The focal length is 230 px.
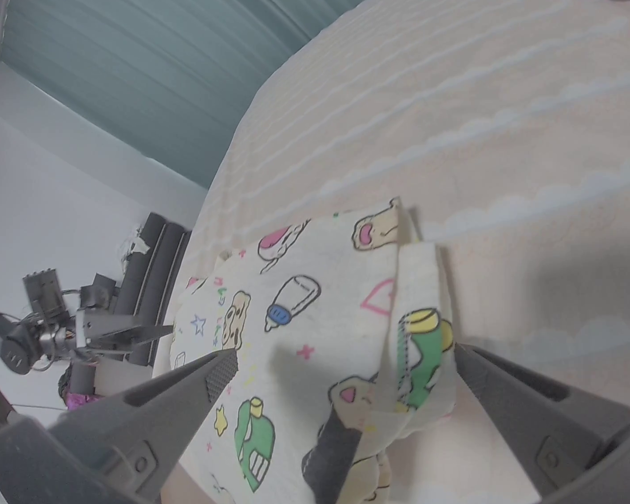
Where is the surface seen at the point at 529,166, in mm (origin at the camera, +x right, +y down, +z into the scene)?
(129, -50, 98)

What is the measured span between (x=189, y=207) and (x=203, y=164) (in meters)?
0.430

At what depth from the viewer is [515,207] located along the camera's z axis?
0.327ft

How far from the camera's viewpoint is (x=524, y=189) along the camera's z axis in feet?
0.320

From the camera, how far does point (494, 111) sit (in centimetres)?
12.4

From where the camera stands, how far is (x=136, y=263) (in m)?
1.598

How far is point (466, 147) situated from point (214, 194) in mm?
645

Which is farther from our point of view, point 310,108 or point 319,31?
point 319,31

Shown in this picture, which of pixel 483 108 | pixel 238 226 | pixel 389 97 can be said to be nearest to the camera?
pixel 483 108

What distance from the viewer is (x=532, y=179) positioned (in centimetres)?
9.5

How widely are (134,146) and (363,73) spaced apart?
7.329 feet

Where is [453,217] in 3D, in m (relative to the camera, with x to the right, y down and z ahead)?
(0.086, -0.021, 0.127)

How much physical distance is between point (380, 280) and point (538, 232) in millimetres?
91

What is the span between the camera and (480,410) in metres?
0.080

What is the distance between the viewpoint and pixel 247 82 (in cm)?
126.4

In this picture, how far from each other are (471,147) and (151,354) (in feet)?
6.873

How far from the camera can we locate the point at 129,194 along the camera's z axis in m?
1.622

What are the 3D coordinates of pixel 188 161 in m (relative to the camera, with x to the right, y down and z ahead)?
(-1.160, -0.792, 1.870)

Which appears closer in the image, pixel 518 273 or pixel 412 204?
pixel 518 273

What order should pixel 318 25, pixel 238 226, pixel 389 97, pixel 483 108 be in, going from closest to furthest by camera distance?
pixel 483 108
pixel 389 97
pixel 238 226
pixel 318 25

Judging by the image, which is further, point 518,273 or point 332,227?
point 332,227

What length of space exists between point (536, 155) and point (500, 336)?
111mm

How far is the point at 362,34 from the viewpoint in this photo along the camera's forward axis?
0.401m
